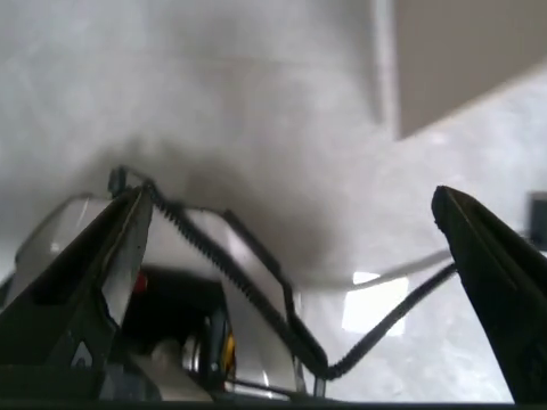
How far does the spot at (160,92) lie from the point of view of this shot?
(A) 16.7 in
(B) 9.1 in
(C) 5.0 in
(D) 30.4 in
(D)
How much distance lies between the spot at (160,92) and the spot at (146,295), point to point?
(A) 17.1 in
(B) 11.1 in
(A)
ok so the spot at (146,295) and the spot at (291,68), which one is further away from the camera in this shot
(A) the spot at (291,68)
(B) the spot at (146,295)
(A)
